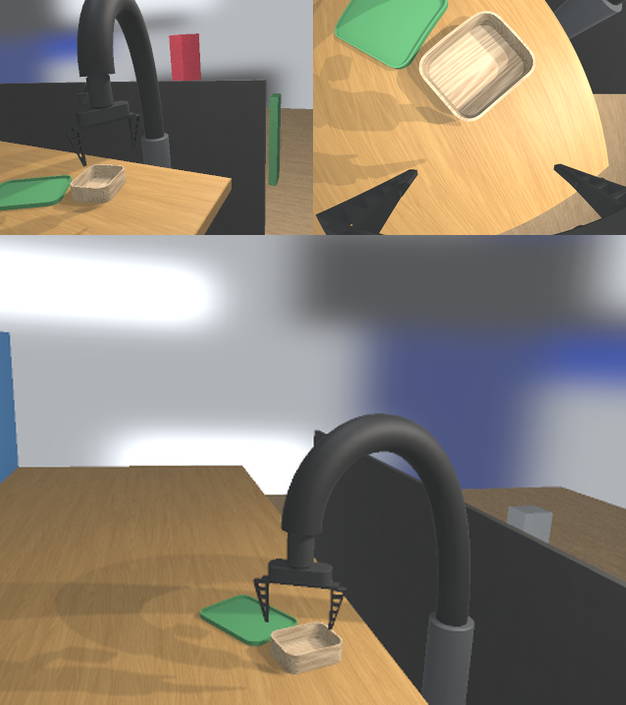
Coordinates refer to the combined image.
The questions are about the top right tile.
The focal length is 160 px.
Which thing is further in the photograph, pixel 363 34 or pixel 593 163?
pixel 593 163

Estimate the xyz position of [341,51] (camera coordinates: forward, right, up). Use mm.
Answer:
(195, -214, 110)

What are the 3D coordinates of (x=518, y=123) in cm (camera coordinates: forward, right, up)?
(20.8, 6.5, -0.8)

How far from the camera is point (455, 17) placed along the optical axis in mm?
191

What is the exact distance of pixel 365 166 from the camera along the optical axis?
21.6 cm

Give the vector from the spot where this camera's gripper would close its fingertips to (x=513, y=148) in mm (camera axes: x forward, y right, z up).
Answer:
(107, 47, -4)

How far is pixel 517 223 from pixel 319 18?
556 mm

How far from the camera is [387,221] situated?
229 millimetres

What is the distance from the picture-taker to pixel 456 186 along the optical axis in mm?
218

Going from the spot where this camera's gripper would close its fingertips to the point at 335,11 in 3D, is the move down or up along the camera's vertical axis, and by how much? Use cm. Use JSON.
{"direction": "up", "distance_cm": 24.2}

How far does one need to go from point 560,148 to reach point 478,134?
0.126m

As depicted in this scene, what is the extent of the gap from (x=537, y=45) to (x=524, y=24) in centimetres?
3.5

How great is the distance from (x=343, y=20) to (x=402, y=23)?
0.132 m

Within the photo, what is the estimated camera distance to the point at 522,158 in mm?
213

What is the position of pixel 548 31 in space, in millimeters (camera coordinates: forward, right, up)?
(193, 114, 126)

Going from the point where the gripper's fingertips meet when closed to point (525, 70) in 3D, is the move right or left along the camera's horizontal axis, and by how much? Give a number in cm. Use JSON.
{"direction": "right", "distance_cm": 5.7}

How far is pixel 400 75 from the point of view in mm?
200

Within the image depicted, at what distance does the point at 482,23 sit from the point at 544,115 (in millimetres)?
150

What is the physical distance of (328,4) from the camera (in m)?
0.181

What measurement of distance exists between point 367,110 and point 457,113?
0.464 feet

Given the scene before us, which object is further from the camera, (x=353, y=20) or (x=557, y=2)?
(x=557, y=2)

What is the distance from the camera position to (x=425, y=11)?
0.614ft

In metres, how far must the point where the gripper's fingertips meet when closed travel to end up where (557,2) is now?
0.754

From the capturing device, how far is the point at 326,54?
19.4cm
